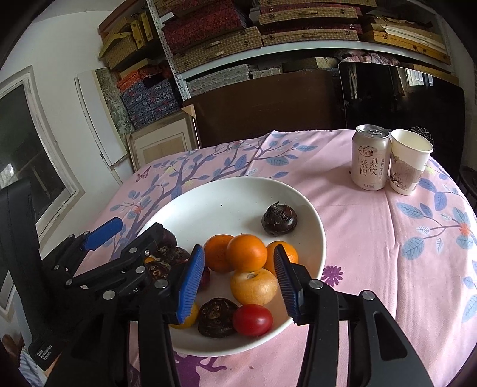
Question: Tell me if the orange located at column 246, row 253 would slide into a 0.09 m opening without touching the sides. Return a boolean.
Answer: true

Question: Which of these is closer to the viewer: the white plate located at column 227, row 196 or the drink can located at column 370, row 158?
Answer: drink can

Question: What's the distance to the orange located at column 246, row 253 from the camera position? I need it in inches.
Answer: 6.0

